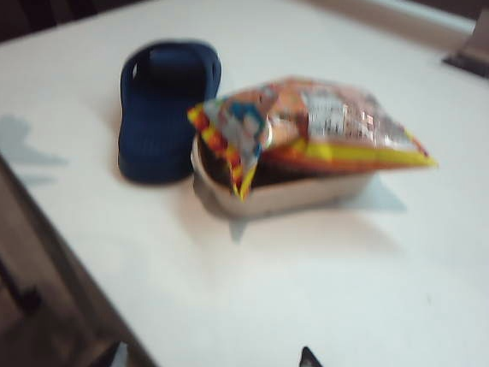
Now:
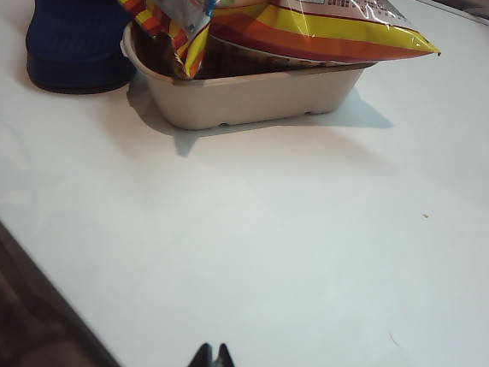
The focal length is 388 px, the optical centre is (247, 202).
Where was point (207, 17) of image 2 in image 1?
[255, 157]
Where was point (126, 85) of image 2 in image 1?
[192, 175]
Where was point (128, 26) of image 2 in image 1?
[196, 141]
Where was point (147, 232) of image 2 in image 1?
[212, 308]
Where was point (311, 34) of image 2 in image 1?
[333, 160]
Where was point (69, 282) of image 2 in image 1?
[161, 348]
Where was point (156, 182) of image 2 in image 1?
[216, 265]
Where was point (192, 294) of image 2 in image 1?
[245, 360]
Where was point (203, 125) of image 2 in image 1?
[251, 214]
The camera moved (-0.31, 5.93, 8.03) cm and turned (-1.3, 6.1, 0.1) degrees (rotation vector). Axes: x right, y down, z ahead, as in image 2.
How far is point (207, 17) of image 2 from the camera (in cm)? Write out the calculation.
Match in image 1: (255, 157)
Lens distortion: small
Corrected for the turn = (255, 157) rotated by (1.3, -6.1, -0.1) degrees = (213, 148)
Parallax in y = 148 - 17 = 131 px
Pixels from centre = 148 - 202 = -54 px
Depth = (focal length × move down - pixels from centre × move ahead) / parallax = (388 × 5.93 - (-54) × 8.03) / 131 = (2300.84 - (-433.62)) / 131 = 2734.46 / 131 = 20.9 cm
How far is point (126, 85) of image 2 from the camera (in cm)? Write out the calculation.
Match in image 1: (192, 175)
Lens distortion: small
Corrected for the turn = (192, 175) rotated by (1.3, -6.1, -0.1) degrees = (149, 166)
Parallax in y = 166 - 85 = 81 px
Pixels from centre = 166 - 202 = -36 px
Depth = (focal length × move down - pixels from centre × move ahead) / parallax = (388 × 5.93 - (-36) × 8.03) / 81 = (2300.84 - (-289.08)) / 81 = 2589.92 / 81 = 32.0 cm
